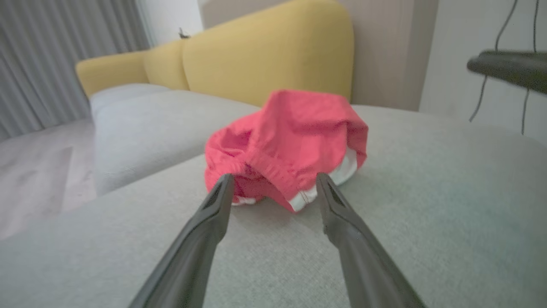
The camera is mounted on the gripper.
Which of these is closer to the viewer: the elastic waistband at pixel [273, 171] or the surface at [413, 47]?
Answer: the elastic waistband at pixel [273, 171]
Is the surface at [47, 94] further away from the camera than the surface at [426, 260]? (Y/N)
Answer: Y
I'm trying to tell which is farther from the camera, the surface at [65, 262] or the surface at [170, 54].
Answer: the surface at [170, 54]
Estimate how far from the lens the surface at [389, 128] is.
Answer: around 0.399 m
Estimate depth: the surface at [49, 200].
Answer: around 1.003 m
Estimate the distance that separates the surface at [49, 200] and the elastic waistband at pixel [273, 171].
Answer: around 1.414 m
